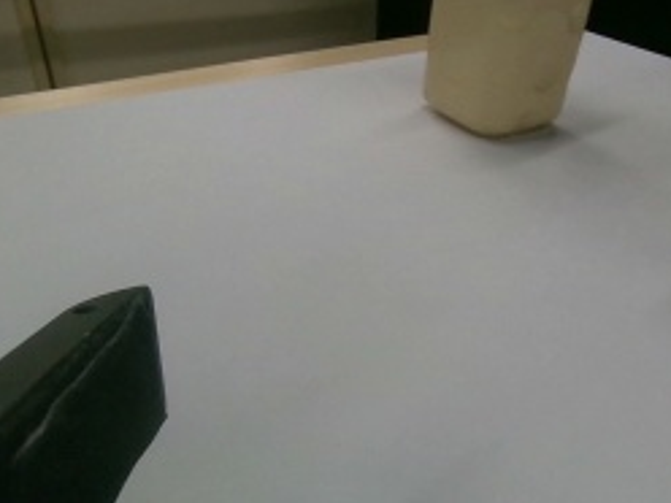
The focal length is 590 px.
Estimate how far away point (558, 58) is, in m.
0.377
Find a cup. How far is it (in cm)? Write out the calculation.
Position in the image: (510, 33)
Opposite edges: (428, 29), (579, 48)
Size in the image = √((579 - 428)² + (48 - 29)²) = 152 px
True size ≈ 9.9 cm
Depth = focal length · true size / size in the image = 590 · 9.9 / 152 = 38.4 cm
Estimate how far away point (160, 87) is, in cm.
48.1
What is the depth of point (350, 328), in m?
0.235
